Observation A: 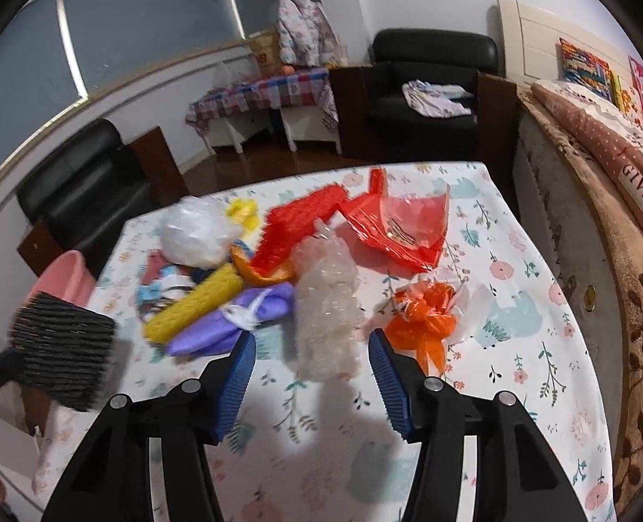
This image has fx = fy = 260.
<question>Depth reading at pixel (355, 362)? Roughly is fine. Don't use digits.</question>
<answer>Sixteen centimetres</answer>
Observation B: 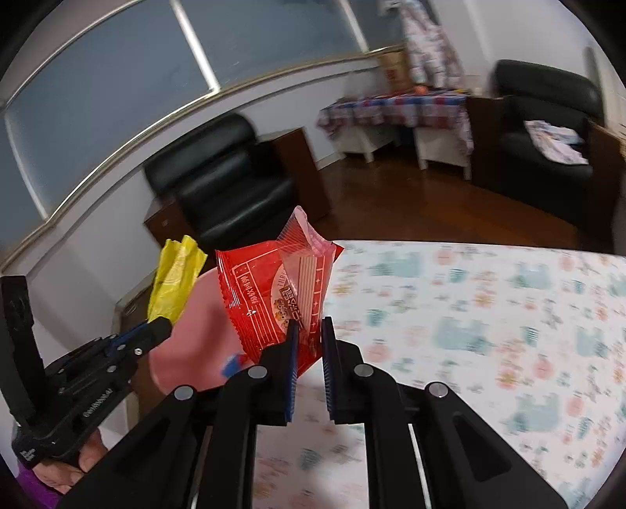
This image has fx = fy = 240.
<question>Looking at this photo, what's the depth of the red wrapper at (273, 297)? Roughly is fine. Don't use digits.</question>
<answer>Fourteen centimetres</answer>
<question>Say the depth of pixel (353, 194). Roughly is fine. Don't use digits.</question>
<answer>One hundred fifty-four centimetres</answer>
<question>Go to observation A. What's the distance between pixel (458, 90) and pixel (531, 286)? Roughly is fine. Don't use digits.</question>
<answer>One hundred forty centimetres</answer>
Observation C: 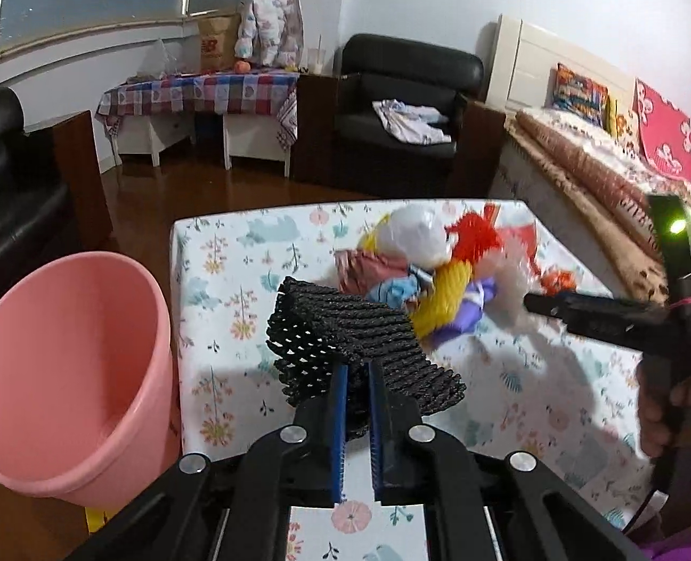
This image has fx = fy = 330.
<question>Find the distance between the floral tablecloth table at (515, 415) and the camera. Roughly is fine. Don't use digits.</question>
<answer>Twenty-two centimetres</answer>
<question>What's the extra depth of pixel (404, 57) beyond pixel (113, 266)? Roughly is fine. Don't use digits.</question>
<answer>One hundred twenty-seven centimetres</answer>
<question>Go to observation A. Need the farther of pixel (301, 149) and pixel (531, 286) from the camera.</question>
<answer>Pixel (301, 149)</answer>
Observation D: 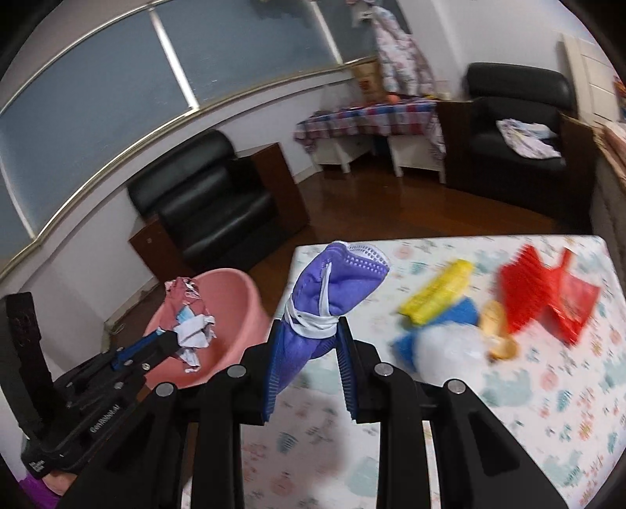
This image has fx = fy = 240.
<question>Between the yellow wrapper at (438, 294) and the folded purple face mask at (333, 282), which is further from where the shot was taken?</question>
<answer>The yellow wrapper</answer>
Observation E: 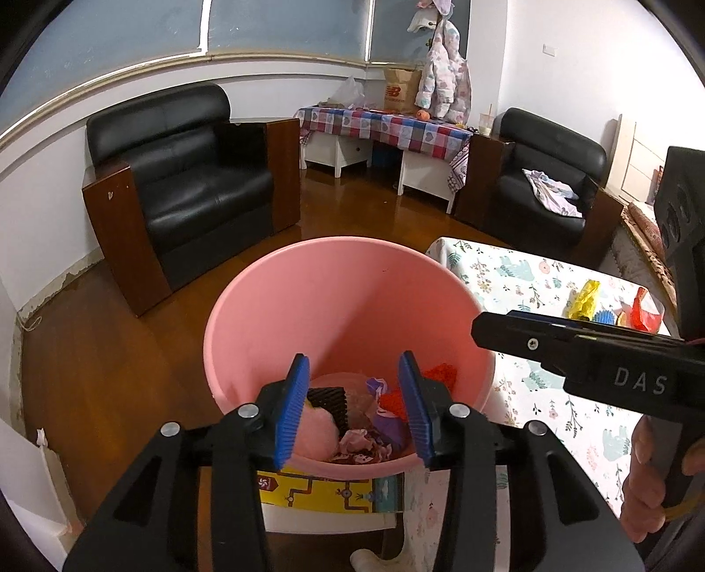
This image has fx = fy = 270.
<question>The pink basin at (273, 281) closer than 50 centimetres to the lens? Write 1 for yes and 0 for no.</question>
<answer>1</answer>
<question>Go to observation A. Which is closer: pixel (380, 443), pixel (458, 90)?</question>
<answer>Pixel (380, 443)</answer>
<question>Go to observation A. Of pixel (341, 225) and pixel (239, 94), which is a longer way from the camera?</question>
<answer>Pixel (239, 94)</answer>
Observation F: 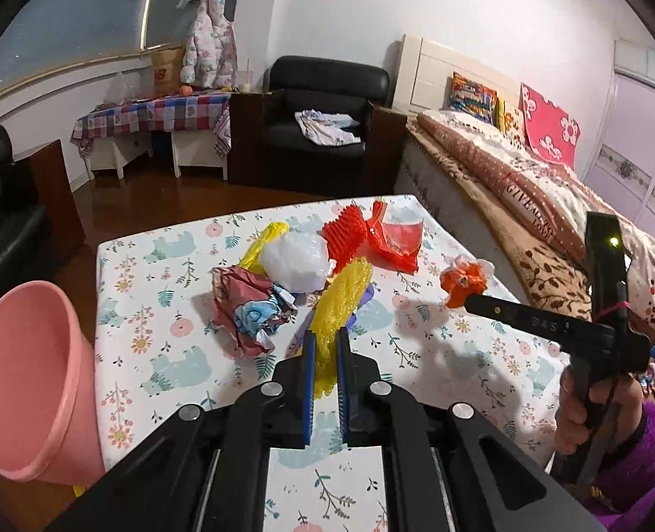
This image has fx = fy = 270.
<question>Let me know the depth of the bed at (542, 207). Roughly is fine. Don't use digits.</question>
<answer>Forty-five centimetres</answer>
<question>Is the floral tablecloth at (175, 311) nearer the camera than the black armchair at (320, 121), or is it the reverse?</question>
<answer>The floral tablecloth</answer>
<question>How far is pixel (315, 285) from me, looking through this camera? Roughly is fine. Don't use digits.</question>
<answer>Twenty-four centimetres</answer>
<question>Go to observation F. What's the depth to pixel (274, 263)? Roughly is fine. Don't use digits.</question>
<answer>Twenty-three centimetres</answer>
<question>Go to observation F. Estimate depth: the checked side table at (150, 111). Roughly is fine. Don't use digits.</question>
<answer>One hundred thirteen centimetres</answer>
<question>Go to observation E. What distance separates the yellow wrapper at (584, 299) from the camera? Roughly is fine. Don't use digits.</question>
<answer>Twenty-six centimetres</answer>
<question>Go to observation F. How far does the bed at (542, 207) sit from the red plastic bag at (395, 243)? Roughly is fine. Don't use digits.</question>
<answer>Forty-two centimetres</answer>
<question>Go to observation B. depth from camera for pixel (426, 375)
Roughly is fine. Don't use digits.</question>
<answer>Nineteen centimetres</answer>
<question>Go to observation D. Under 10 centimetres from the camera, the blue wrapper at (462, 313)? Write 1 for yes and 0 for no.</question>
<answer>0</answer>
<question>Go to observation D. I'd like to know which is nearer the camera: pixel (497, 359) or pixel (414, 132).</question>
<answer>Pixel (497, 359)</answer>
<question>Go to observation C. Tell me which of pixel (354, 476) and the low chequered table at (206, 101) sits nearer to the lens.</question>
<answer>Pixel (354, 476)</answer>
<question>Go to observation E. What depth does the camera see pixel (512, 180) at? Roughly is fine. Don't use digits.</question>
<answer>One hundred nineteen centimetres</answer>
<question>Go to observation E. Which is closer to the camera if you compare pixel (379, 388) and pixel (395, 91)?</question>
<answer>Pixel (379, 388)</answer>
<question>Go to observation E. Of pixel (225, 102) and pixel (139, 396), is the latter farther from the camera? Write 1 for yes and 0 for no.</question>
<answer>0</answer>
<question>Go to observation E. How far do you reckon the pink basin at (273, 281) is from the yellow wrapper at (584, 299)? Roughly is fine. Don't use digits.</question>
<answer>Thirty-eight centimetres</answer>
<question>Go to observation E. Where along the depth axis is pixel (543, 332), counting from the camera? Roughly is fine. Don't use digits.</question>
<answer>Nine centimetres</answer>
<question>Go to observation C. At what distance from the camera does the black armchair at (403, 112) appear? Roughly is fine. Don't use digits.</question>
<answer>One hundred thirty-six centimetres</answer>
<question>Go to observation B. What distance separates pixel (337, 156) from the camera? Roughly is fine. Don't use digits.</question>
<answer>Two hundred eleven centimetres</answer>
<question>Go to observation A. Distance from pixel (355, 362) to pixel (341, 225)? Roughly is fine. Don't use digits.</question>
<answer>Thirteen centimetres</answer>
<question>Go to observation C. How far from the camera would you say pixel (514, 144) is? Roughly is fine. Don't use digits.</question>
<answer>One hundred eleven centimetres</answer>
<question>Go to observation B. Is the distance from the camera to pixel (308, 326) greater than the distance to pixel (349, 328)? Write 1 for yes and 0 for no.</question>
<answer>0</answer>
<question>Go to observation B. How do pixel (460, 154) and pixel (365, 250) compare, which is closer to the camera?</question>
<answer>Pixel (365, 250)</answer>
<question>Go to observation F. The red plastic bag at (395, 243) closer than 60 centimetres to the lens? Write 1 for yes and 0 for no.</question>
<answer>1</answer>
